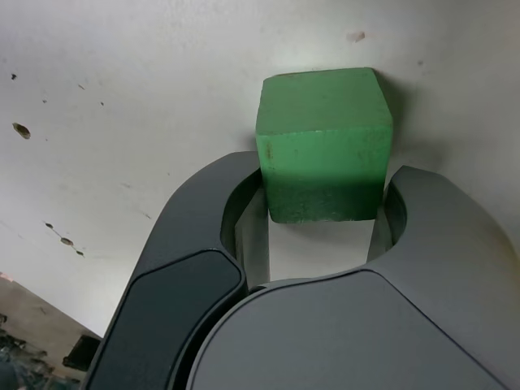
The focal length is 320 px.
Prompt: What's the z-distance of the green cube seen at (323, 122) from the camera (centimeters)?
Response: Roughly 9.0 centimeters

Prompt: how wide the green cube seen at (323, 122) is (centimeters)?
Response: Roughly 3.7 centimeters

